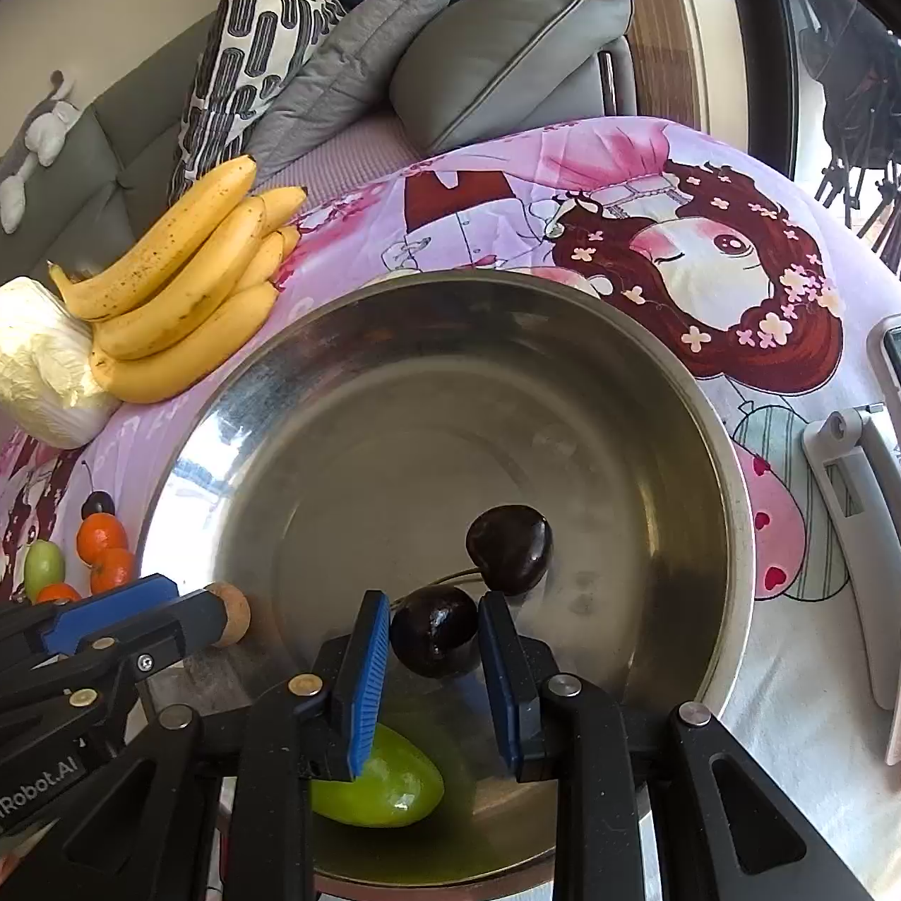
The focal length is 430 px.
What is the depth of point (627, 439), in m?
0.137
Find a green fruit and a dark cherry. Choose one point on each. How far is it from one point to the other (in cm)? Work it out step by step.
Green fruit: pixel (392, 789), depth ≈ 9.9 cm
Dark cherry: pixel (435, 630), depth ≈ 11.7 cm
Offset across the image ≈ 4.5 cm
Depth offset = 11.7 - 9.9 = 1.8 cm
Total distance = √(offset across the image² + depth offset²) = √(4.5² + 1.8²) = 4.8 cm
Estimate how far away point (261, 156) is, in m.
0.402
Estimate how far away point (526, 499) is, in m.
0.152
